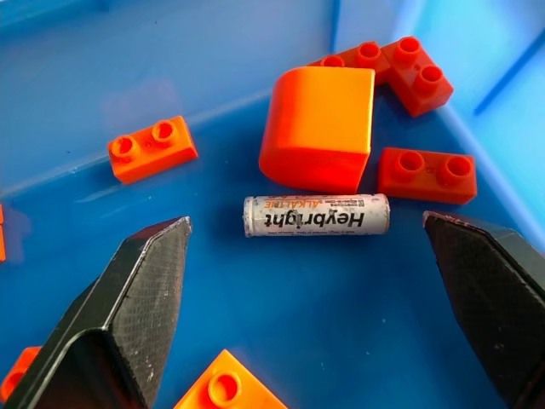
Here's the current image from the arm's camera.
Input: Can you tell whether the smooth rounded orange block located at (317, 140) is broader than 21 millimetres? (Y/N)
Output: Y
